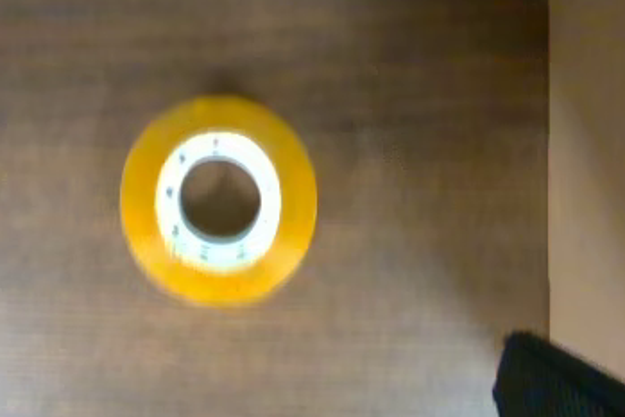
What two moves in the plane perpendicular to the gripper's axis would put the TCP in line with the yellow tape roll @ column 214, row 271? left: 0.6 cm, down: 2.5 cm
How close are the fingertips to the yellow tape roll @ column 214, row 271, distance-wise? ~6.4 cm
